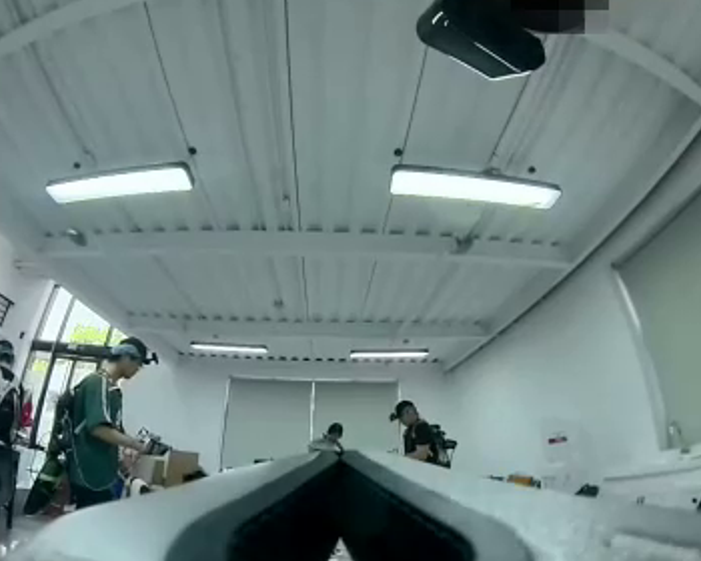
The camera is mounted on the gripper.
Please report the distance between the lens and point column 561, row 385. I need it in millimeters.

Close to 2723 mm.

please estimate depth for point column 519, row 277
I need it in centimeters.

Depth: 308.6 cm.

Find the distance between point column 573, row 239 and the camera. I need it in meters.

I'd estimate 2.544 m.

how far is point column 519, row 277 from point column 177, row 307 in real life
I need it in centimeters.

Approximately 420.3 cm.

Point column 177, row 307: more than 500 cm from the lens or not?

no

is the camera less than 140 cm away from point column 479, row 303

no

